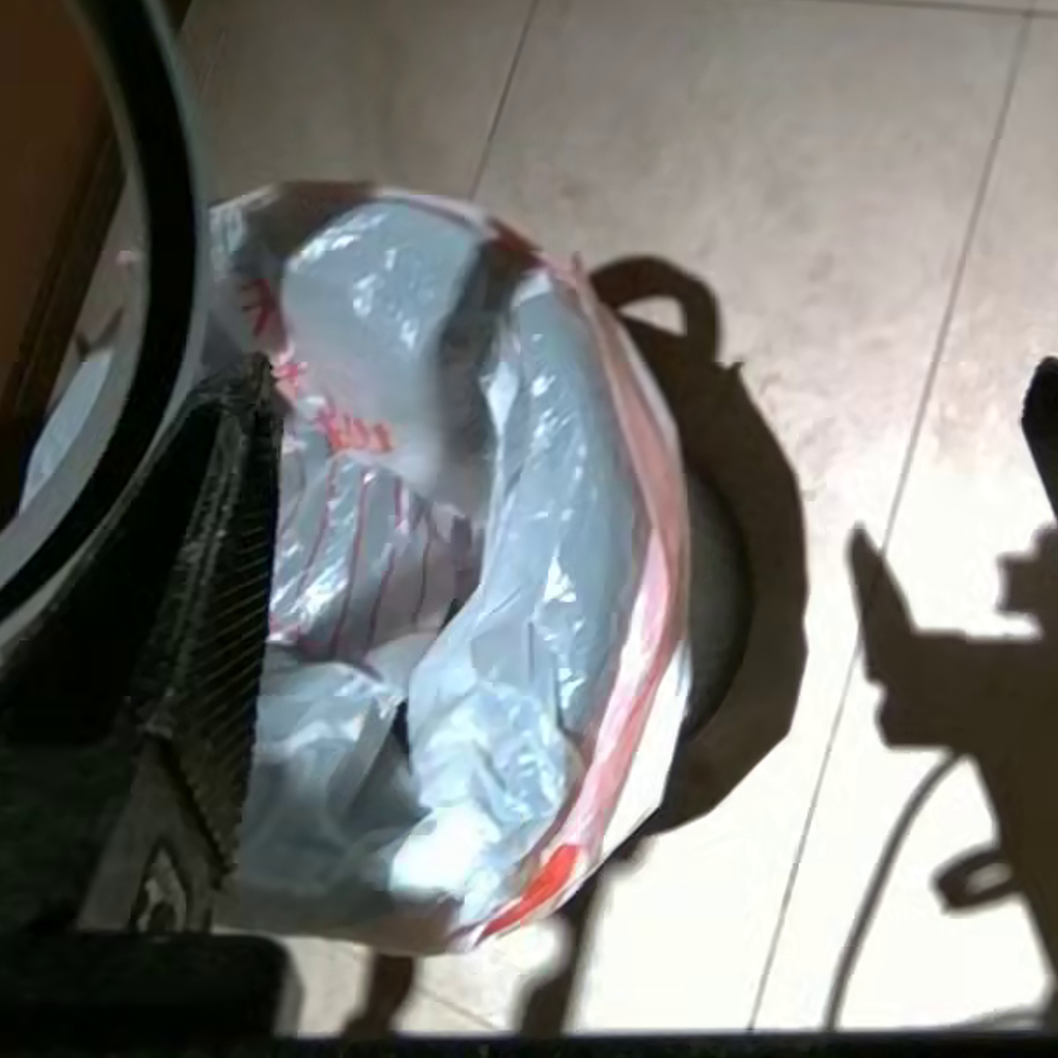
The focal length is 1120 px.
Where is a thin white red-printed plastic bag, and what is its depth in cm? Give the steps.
Location: (472, 695)
Edges: (446, 200), (456, 947)
Size in the image = √((456 - 446)² + (947 - 200)²) = 747 px
True size ≈ 25.2 cm
Distance = focal length × true size / size in the image = 1120 × 25.2 / 747 = 37.8 cm
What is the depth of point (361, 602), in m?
0.440
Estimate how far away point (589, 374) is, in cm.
36.4
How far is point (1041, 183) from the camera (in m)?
0.585
